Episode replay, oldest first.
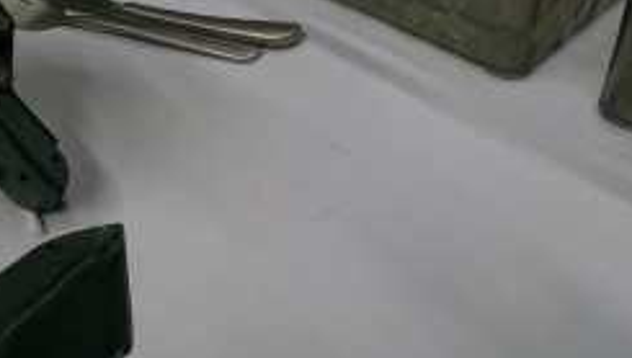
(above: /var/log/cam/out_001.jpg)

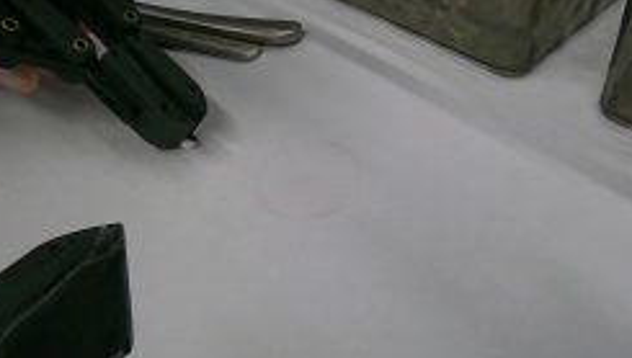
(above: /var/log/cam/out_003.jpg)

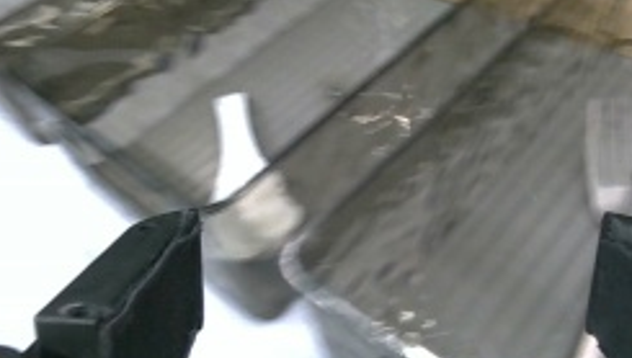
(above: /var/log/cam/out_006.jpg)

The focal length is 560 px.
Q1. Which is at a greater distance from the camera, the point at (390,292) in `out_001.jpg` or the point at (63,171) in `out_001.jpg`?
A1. the point at (63,171) in `out_001.jpg`

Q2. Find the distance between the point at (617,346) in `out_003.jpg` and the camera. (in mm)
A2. 145 millimeters

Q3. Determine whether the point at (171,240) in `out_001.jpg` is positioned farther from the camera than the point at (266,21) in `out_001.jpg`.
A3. no

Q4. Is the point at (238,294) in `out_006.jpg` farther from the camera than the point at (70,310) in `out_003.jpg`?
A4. yes

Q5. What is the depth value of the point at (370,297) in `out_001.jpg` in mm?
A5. 169 millimeters

